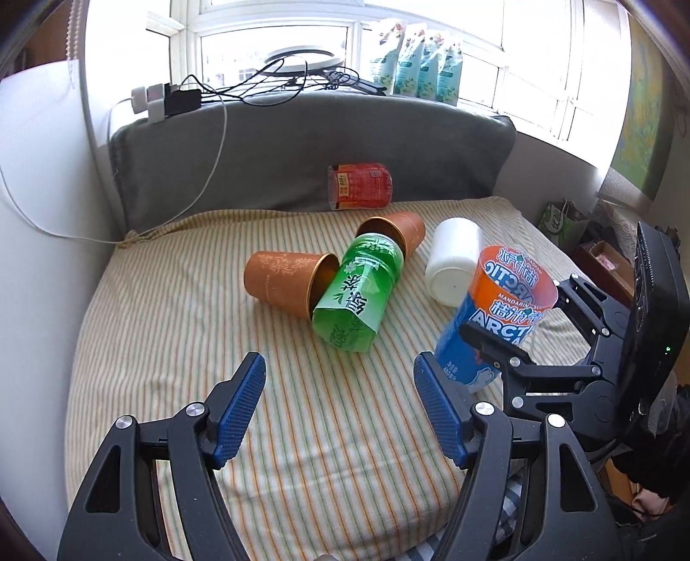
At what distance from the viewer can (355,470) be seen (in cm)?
17.1

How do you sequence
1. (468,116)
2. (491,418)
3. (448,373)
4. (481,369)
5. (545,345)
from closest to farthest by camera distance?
(491,418) → (481,369) → (448,373) → (545,345) → (468,116)

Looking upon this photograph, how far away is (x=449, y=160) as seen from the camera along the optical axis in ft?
1.596

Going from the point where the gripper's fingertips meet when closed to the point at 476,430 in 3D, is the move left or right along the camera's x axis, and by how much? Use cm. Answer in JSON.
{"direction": "right", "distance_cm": 4.3}

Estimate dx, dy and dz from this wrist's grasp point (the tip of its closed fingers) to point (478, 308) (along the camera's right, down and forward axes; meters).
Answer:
(0.091, -0.021, 0.029)

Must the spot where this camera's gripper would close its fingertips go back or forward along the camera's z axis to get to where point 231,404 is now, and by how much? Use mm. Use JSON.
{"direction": "back", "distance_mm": 53}

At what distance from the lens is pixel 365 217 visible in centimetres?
42.9

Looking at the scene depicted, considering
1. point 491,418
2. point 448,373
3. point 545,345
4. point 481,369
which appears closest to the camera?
point 491,418

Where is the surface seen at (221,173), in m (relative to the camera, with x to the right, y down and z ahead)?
(-0.199, -0.190, 0.385)

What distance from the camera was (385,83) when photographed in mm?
496

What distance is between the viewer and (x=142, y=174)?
0.338 meters

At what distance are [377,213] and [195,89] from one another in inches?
15.43

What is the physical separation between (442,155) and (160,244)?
0.558m

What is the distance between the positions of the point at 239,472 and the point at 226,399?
141 millimetres

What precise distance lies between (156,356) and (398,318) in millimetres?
270

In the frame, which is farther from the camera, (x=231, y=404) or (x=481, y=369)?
(x=481, y=369)

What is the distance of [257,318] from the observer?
0.277 meters

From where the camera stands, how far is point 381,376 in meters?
0.234

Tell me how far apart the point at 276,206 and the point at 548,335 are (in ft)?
1.558

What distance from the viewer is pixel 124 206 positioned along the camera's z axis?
1.182 feet

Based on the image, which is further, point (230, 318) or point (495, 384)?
point (230, 318)

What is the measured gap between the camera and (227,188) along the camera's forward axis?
0.407m

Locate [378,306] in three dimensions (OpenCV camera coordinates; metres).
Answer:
(0.033, 0.017, 0.231)

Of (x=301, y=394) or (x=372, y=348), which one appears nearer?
(x=301, y=394)

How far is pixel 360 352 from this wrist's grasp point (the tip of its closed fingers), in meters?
0.127

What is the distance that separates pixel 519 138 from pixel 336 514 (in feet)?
2.529

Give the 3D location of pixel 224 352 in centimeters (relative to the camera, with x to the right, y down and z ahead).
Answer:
(-11.6, 6.5, 24.2)
